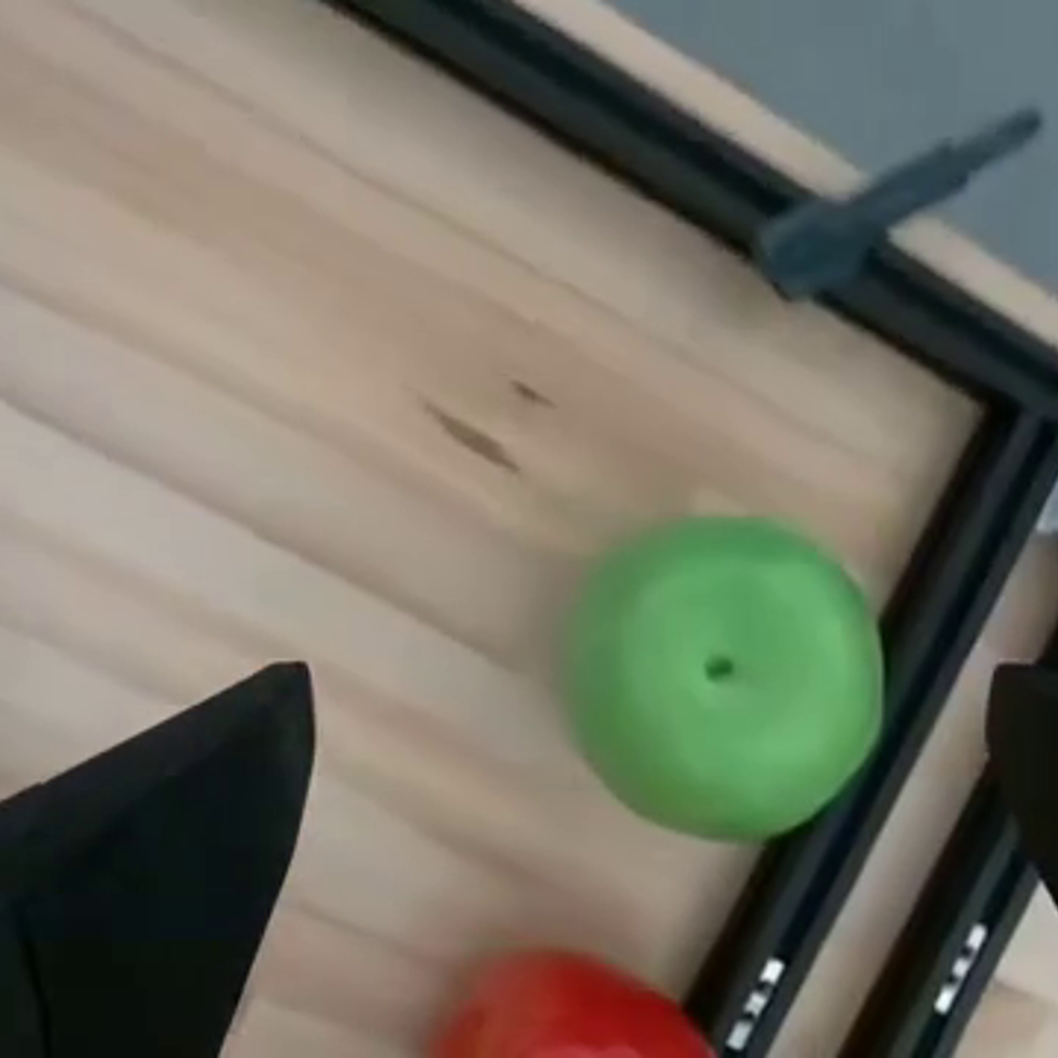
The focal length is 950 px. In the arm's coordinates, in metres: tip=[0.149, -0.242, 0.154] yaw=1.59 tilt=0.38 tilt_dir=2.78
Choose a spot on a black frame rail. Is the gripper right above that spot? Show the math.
Black frame rail: pixel (906, 733)
Where the gripper would land: (526, 592)
Gap right in the image: about 0.110 m
Gap up in the image: about -0.041 m
Image right, in the arm's axes = (cos(yaw), sin(yaw)) = (cos(1.59), sin(1.59)) = (-0.019, 1.000)
Image up, in the arm's axes = (-sin(yaw), cos(yaw)) = (-1.000, -0.019)
Move = gap right * image right + gap up * image up = 0.110 * (-0.019, 1.000) + (-0.041) * (-1.000, -0.019) = (0.039, 0.111) m
Target = tip + move = (0.149, -0.242) + (0.039, 0.111) = (0.188, -0.131) m
Length of the move = sqrt(0.039^2 + 0.111^2) = 0.118 m
Lined up (within 0.02 m)? 0.118 >= 0.02, so no
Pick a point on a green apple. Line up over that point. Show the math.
Green apple: pixel (721, 674)
Where the gripper would land: (526, 592)
Gap right in the image: about 0.039 m
Gap up in the image: about -0.014 m
Image right, in the arm's axes = (cos(yaw), sin(yaw)) = (cos(1.59), sin(1.59)) = (-0.019, 1.000)
Image up, in the arm's axes = (-sin(yaw), cos(yaw)) = (-1.000, -0.019)
Move = gap right * image right + gap up * image up = 0.039 * (-0.019, 1.000) + (-0.014) * (-1.000, -0.019) = (0.013, 0.039) m
Target = tip + move = (0.149, -0.242) + (0.013, 0.039) = (0.162, -0.203) m
Length of the move = sqrt(0.013^2 + 0.039^2) = 0.041 m
Lined up already (within 0.02 m)? 0.041 >= 0.02, so no
